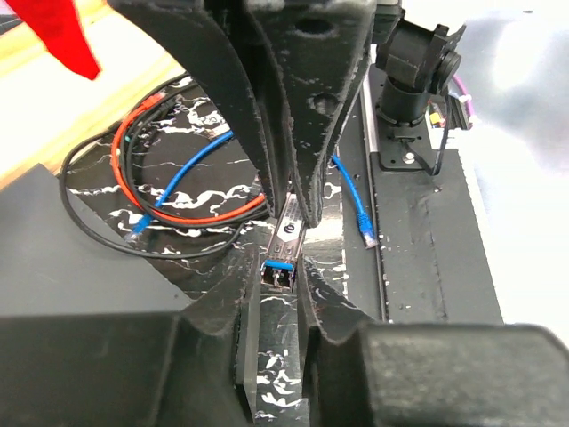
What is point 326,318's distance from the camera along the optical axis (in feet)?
0.26

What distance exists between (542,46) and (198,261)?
63.9 cm

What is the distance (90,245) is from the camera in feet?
1.20

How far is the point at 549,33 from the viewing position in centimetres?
57.8

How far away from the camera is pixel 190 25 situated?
73mm

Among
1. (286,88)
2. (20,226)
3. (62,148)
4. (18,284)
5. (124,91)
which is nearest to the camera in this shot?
(286,88)

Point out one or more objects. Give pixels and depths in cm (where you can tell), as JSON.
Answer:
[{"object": "plug", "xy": [286, 240], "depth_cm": 14.8}, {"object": "red cable", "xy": [193, 221]}]

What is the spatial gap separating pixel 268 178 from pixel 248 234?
0.921 ft

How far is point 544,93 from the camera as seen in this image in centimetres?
51.4

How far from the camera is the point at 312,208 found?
0.15 metres

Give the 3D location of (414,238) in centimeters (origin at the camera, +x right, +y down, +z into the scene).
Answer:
(15.1, 2.6, 40.4)

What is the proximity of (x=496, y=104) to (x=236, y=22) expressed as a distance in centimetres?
54.7

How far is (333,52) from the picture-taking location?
7.5cm

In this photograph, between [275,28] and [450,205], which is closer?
[275,28]

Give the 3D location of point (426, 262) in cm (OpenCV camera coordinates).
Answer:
(15.9, 5.2, 39.0)

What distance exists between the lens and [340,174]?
1.497 feet

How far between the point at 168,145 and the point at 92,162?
0.10m

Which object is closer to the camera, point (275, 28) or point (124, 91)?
point (275, 28)
